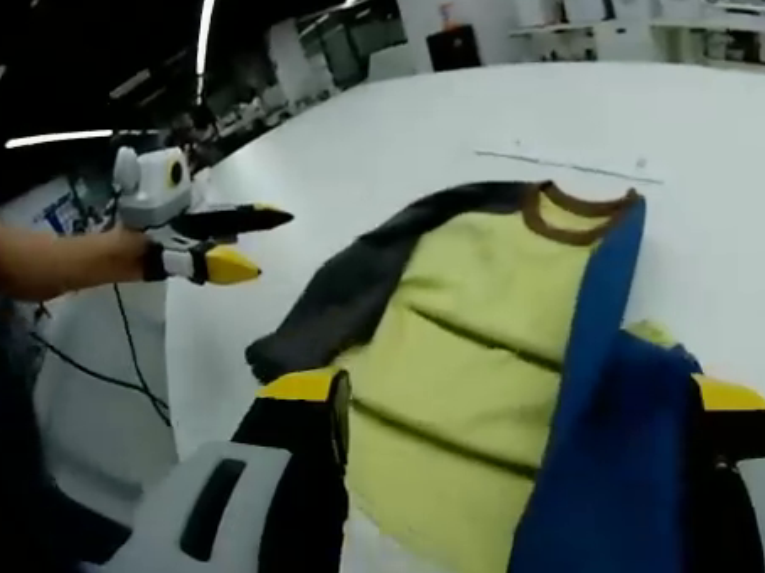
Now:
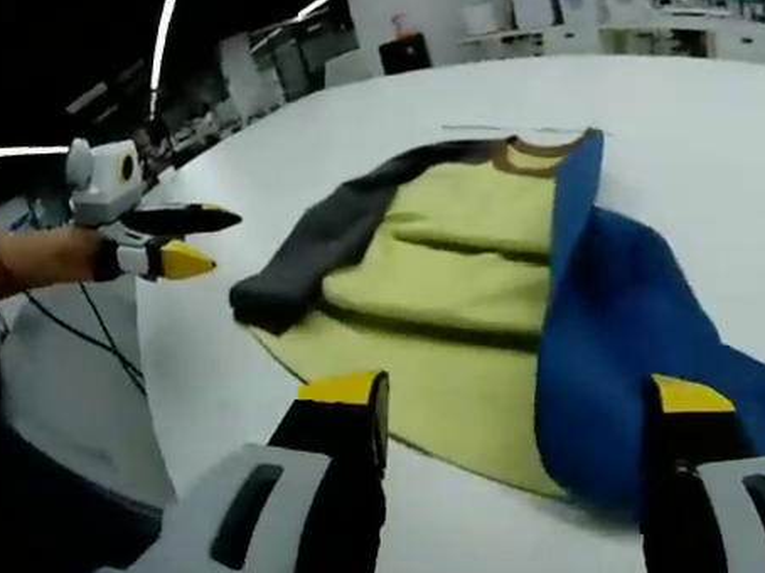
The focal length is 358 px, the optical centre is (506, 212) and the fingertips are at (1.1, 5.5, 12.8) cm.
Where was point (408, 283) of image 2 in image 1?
[415, 379]
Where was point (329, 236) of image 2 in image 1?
[341, 302]
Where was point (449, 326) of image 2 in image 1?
[449, 443]
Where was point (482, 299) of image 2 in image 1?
[486, 417]
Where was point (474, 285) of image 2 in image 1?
[480, 395]
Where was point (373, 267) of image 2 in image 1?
[382, 350]
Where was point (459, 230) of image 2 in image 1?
[475, 314]
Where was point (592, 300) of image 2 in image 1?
[595, 441]
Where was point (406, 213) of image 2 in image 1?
[424, 277]
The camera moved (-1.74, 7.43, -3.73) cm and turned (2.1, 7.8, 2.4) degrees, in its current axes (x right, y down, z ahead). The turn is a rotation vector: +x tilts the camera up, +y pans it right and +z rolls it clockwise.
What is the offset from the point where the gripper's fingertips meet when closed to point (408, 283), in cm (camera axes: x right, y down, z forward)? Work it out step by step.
In image 1: (415, 379)
Lens distortion: too large to triangulate
Depth by eye ≈ 24.3 cm
Right of the camera ≈ -6.9 cm
Down from the camera ≈ 5.0 cm
Offset = (right, down, depth) − fingertips = (-6.9, 5.0, 24.3) − (1.1, 5.5, 12.8) = (-8.0, -0.5, 11.5) cm
Would the fingertips close on that exact spot? no
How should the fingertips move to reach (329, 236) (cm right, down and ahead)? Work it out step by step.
In image 1: (341, 302)
Lens distortion: too large to triangulate
Depth by eye ≈ 29.3 cm
Right of the camera ≈ -15.9 cm
Down from the camera ≈ 2.1 cm
Offset = (right, down, depth) − fingertips = (-15.9, 2.1, 29.3) − (1.1, 5.5, 12.8) = (-17.0, -3.4, 16.5) cm
Would the fingertips close on that exact spot? no
